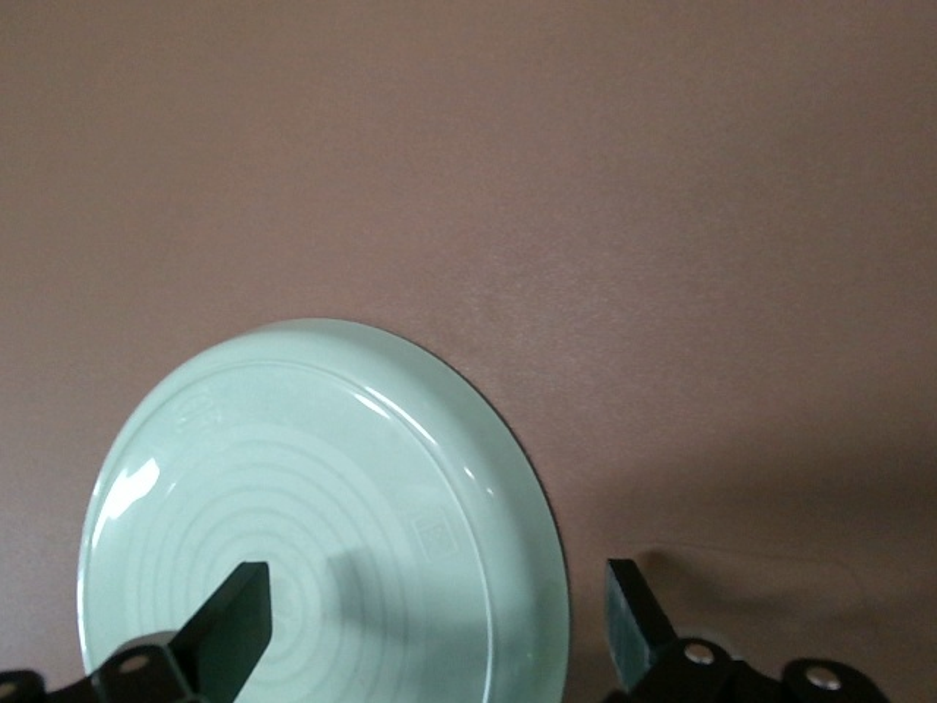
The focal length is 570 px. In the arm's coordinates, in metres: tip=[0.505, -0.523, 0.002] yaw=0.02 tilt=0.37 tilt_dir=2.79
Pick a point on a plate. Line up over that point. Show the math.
Plate: at (319, 450)
Going straight down, the gripper lands at: (437, 572)
Error right in the picture ≈ -0.038 m
Error up in the picture ≈ 0.035 m
Picture right, in the arm's axes = (cos(yaw), sin(yaw)) = (cos(0.02), sin(0.02)) = (1.000, 0.020)
Picture up, in the arm's axes = (-sin(yaw), cos(yaw)) = (-0.020, 1.000)
Move = error right × picture right + error up × picture up = -0.038 × (1.000, 0.020) + 0.035 × (-0.020, 1.000) = (-0.039, 0.034) m
Goal = tip + move = (0.505, -0.523) + (-0.039, 0.034) = (0.466, -0.489) m
Length of the move = √((-0.039)² + 0.034²) = 0.052 m
Lined up to begin with (within 0.02 m)? 0.052 ≥ 0.02, so no
